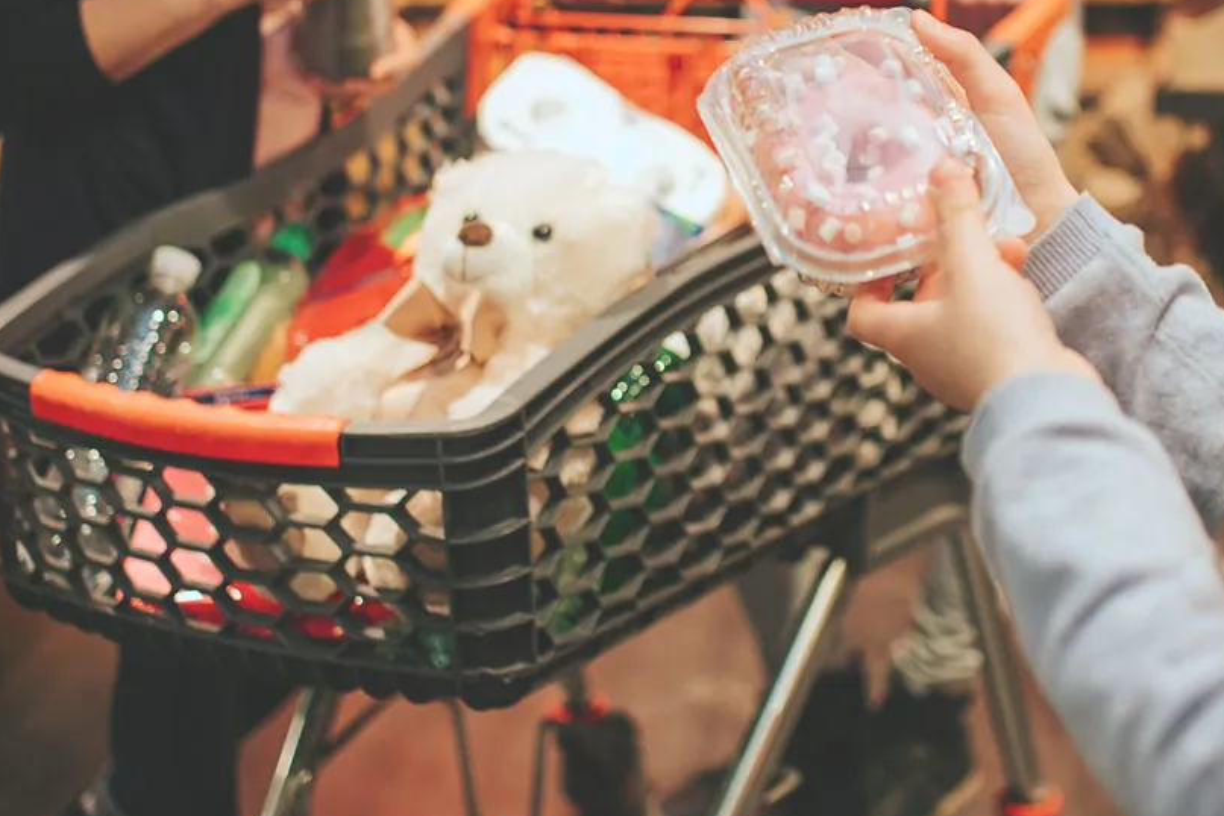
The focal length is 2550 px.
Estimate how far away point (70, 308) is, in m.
1.768
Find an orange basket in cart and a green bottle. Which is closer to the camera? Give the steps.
Orange basket in cart: at (709, 17), depth ≈ 221.5 cm
Green bottle: at (616, 492), depth ≈ 169.2 cm
Depths: 169.2 < 221.5
Closer to the camera: green bottle
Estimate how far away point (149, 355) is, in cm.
180.9
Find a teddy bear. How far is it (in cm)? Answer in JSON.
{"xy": [464, 329], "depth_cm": 171.0}
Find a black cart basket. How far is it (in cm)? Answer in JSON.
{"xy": [455, 505], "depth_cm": 156.1}
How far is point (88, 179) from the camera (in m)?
1.980
